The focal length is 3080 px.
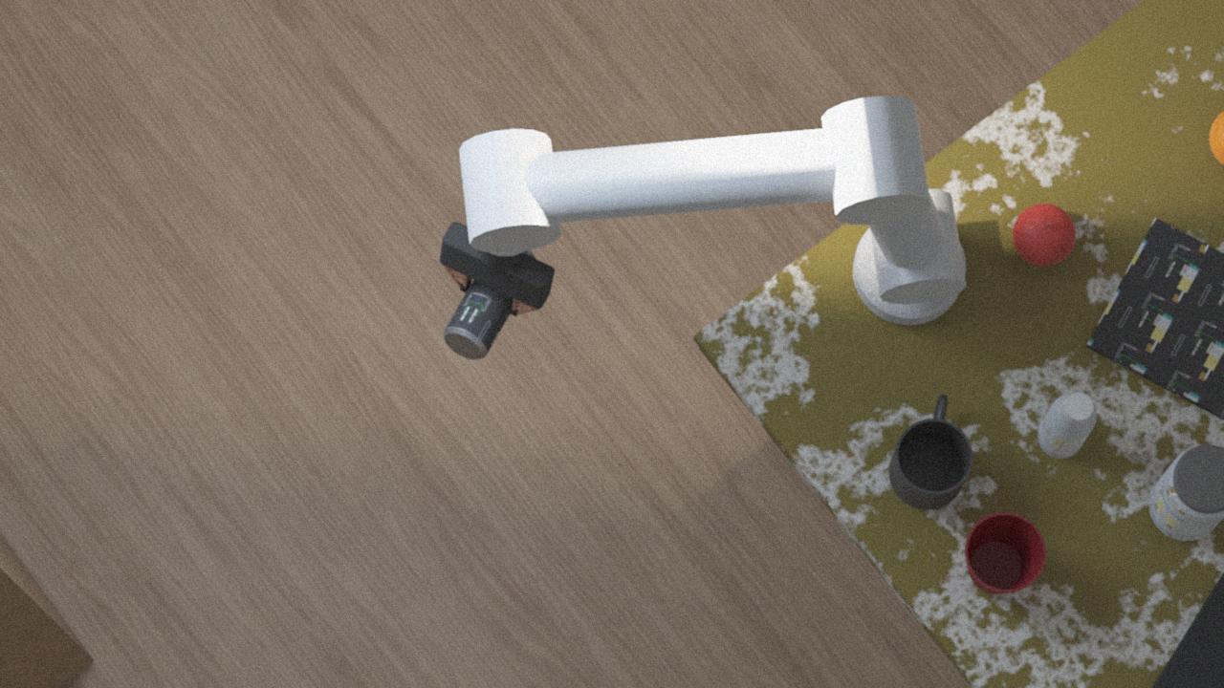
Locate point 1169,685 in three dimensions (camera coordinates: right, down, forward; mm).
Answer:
(600, 368, 3315)

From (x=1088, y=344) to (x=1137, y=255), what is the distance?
11.8cm

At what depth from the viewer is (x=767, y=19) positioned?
166.58 inches

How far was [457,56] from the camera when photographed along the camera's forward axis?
4217 millimetres

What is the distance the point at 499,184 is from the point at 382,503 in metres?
1.033

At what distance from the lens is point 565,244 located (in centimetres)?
414.8

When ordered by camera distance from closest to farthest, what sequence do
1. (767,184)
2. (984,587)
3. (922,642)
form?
(767,184) → (984,587) → (922,642)

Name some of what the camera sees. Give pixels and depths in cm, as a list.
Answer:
- bottle (1067, 425): 328.3 cm
- mug (930, 462): 338.6 cm

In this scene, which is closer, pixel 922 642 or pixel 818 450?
pixel 818 450

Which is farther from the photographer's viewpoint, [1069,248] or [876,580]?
[876,580]

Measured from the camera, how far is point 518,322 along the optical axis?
4120 millimetres

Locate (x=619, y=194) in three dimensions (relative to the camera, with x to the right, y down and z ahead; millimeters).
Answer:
(7, -150, 3084)

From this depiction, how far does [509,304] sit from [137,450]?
0.921 meters

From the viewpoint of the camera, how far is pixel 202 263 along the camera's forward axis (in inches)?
163.00

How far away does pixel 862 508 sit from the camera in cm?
337.7

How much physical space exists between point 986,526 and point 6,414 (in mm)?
1437

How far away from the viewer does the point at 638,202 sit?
3.085m

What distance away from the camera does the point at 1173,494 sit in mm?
3248
